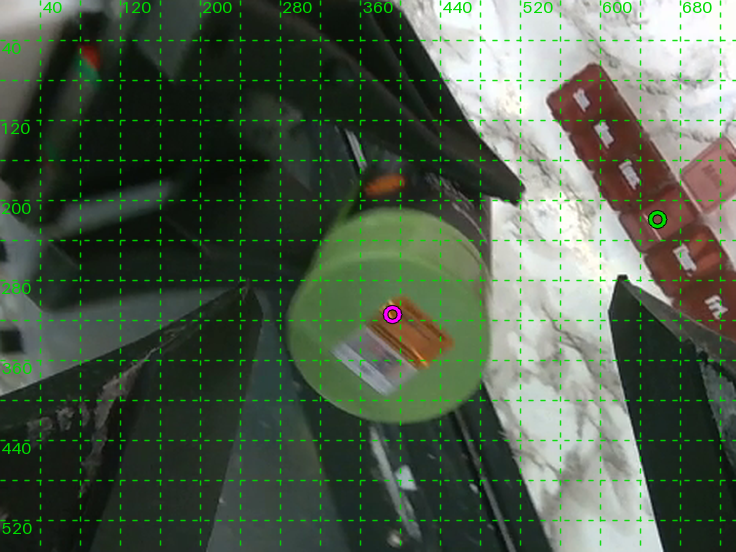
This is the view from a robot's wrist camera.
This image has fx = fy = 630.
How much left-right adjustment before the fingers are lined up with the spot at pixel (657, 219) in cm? About 11.8 cm right, I think.
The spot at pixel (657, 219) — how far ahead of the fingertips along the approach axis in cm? Looks like 14.0 cm.
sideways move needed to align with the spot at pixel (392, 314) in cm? My estimate is 1.0 cm left.
